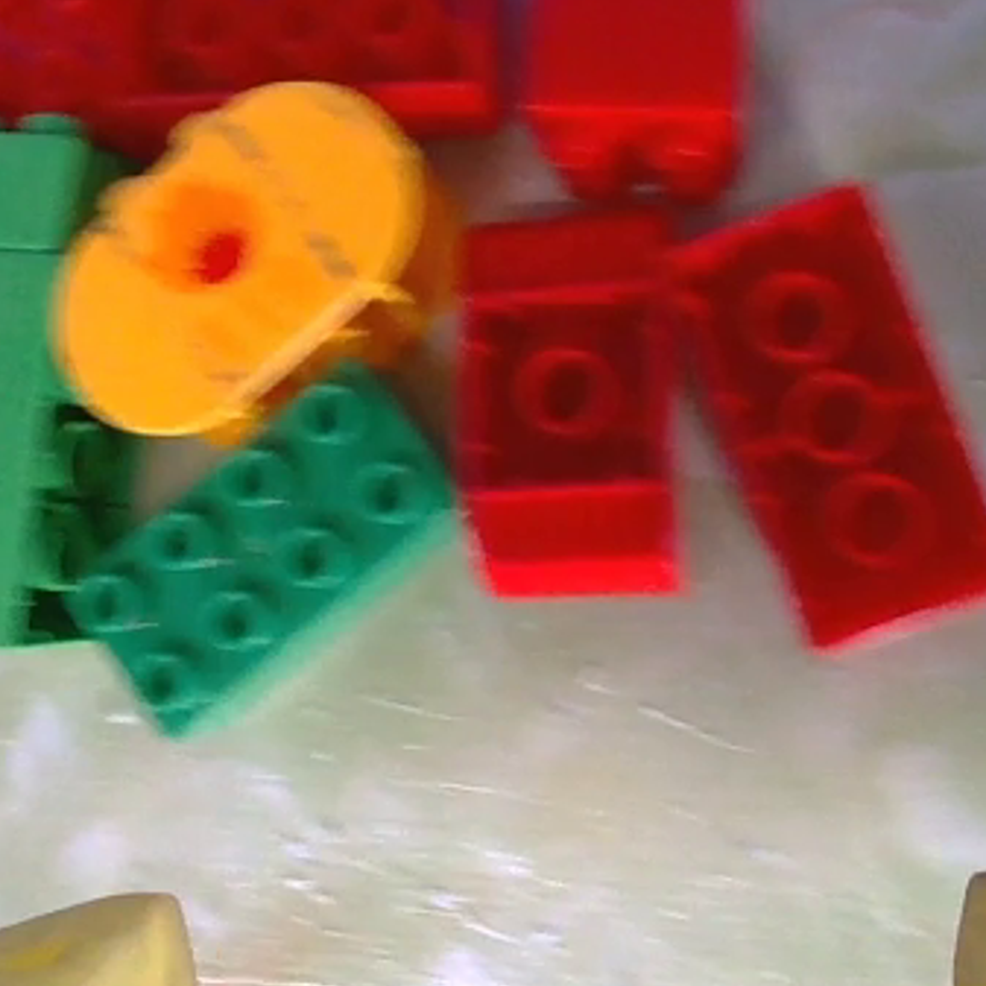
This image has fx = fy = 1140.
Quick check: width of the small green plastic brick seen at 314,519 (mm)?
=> Around 31mm across.
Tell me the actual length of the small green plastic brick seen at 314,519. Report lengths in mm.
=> My estimate is 62mm.
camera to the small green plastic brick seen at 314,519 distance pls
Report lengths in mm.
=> Looks like 180mm.
